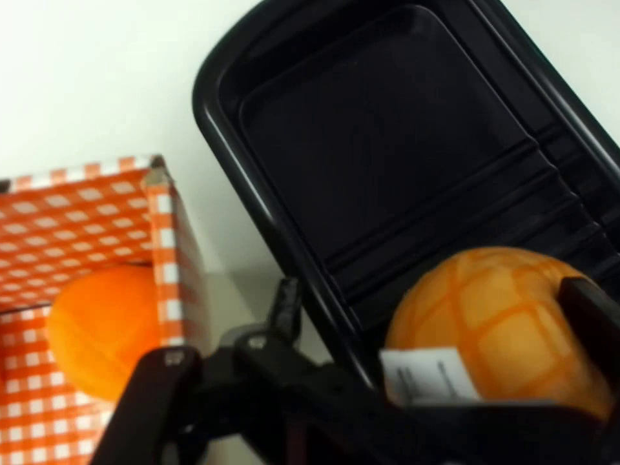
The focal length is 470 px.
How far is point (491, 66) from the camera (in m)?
0.240
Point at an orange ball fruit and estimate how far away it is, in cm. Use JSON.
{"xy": [101, 323], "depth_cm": 18.2}
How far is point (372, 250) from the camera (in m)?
0.234
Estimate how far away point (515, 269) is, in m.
0.156
